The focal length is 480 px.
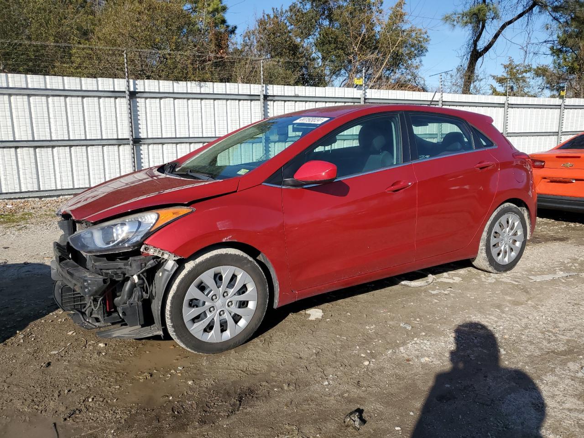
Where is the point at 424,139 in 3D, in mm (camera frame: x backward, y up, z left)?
(-4312, 712, -1196)

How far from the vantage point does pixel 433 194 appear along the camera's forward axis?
13.6 ft

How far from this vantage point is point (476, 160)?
4.52m

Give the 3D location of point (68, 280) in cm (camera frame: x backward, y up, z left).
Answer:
(-324, -41, 151)

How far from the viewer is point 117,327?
10.6 feet

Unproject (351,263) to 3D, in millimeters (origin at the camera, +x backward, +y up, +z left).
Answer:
(-3807, -353, -472)

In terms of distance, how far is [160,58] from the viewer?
1315 centimetres

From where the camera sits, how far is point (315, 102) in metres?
11.4

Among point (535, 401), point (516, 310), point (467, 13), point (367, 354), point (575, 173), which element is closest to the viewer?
point (535, 401)

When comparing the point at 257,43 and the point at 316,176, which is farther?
the point at 257,43

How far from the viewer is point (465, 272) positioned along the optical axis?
5090mm

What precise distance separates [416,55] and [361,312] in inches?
823

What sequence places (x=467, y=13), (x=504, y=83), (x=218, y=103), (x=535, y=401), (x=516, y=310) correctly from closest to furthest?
(x=535, y=401) → (x=516, y=310) → (x=218, y=103) → (x=467, y=13) → (x=504, y=83)

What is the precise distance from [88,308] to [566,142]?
7377 mm

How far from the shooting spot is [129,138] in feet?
31.8

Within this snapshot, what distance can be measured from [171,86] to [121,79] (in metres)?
0.99

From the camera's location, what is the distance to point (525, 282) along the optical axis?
4.77m

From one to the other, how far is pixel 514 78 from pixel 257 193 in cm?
2800

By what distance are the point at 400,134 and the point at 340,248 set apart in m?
1.21

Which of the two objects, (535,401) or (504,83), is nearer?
(535,401)

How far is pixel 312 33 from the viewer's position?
24.1m

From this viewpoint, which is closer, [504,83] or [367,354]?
[367,354]

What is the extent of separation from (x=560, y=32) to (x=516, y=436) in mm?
24036
